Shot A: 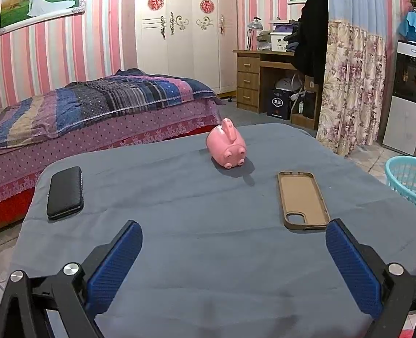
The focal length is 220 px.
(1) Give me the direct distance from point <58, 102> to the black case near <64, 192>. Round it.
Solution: Approx. 121 centimetres
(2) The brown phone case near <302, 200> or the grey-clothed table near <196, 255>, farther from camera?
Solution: The brown phone case
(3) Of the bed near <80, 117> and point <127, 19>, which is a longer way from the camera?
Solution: Point <127, 19>
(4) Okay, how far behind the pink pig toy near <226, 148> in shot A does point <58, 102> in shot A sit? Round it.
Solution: Approx. 79 centimetres
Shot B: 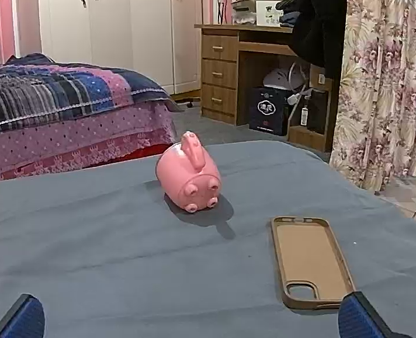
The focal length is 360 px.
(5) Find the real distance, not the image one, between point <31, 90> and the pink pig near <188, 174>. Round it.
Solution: Approx. 100 centimetres
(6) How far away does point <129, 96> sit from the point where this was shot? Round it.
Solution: Approx. 136 centimetres
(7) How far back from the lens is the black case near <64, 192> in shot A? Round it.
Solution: Approx. 39 centimetres
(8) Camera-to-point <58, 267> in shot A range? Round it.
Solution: Approx. 25 centimetres
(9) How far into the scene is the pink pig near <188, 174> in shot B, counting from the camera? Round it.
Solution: Approx. 45 centimetres
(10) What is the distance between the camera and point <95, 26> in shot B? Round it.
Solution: Approx. 256 centimetres
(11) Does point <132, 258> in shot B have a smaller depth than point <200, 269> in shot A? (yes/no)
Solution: No
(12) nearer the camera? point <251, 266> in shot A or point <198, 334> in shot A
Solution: Point <198, 334> in shot A
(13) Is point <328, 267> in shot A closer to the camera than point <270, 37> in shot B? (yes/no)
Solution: Yes
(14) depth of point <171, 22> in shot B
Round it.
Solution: Approx. 304 centimetres
